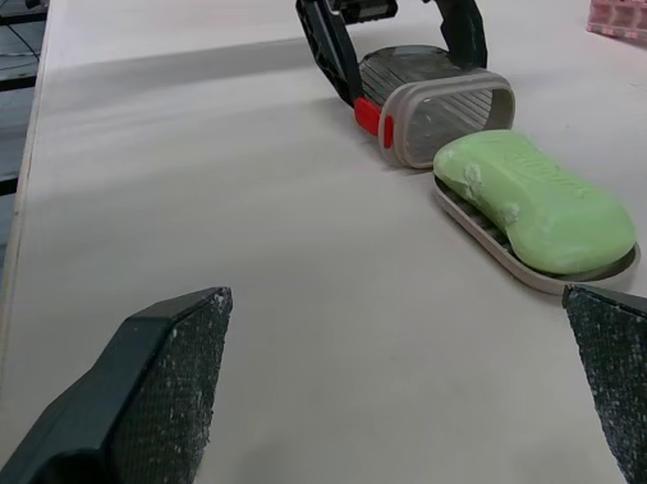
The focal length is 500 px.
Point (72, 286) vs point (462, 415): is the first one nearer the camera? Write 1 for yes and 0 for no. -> 0
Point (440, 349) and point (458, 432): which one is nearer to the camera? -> point (458, 432)
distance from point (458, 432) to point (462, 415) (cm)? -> 0.6
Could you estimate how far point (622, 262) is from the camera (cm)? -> 17.4
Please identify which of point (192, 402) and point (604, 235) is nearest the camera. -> point (192, 402)
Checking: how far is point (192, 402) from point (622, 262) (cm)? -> 16.2
